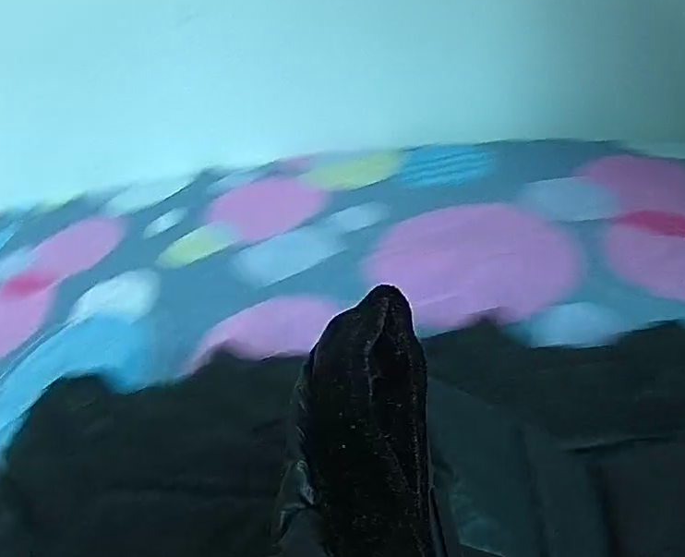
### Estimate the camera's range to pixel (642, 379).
25.5 cm

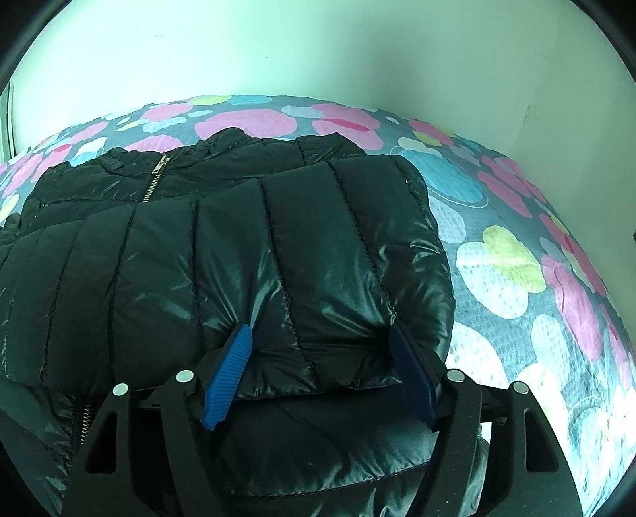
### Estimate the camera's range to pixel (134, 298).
9.8 cm

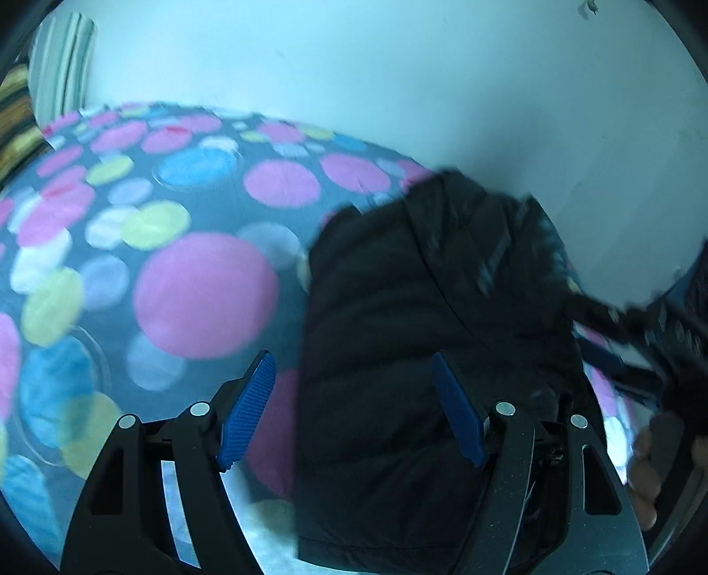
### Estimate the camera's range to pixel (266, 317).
26.6 cm

